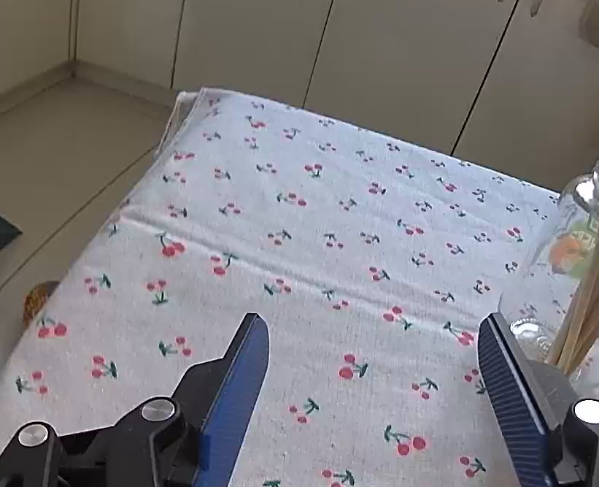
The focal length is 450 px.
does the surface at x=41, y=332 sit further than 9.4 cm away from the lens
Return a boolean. true
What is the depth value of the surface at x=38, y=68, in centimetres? It's roughly 104.8 cm from the lens.
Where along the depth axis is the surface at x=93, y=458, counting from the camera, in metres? 0.073 m.
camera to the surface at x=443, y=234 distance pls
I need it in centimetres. 29.7 cm from the camera.
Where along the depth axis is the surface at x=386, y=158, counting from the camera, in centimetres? That's 35.3 cm.
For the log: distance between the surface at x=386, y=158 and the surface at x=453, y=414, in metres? Roughly 0.220 m in a straight line.
